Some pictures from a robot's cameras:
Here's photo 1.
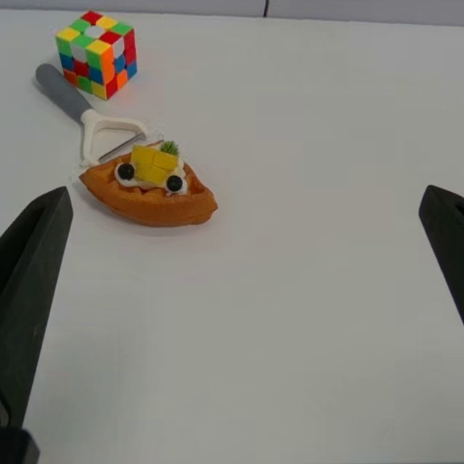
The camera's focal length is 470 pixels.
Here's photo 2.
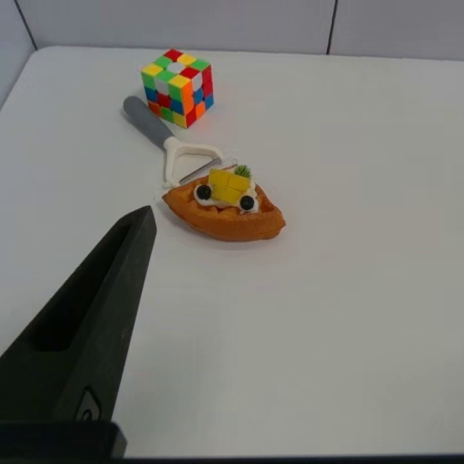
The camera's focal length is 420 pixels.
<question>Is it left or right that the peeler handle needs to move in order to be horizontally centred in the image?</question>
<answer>Right</answer>
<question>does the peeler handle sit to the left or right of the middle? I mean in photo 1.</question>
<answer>Left</answer>
